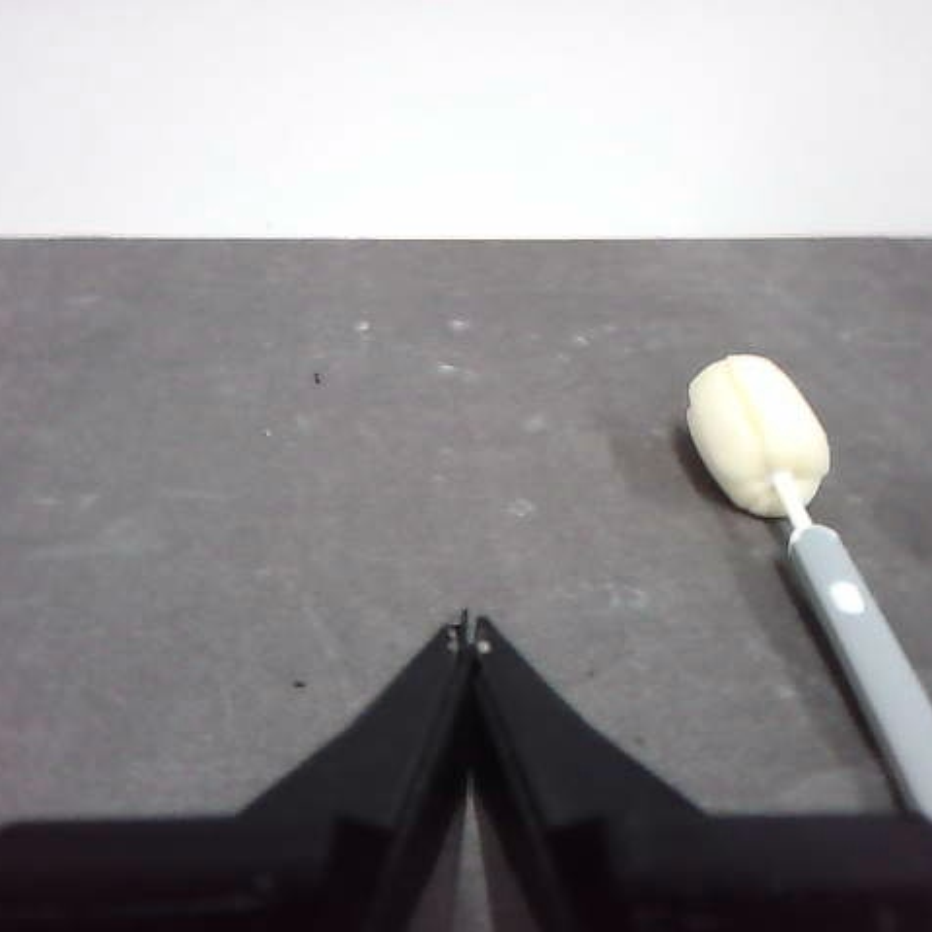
left or right to line up w/ the cup brush seen at 802,563?
right
How far ahead, along the approach direction, is the cup brush seen at 802,563 from the gripper fingers? In centimetres, please. Number only.
19.0
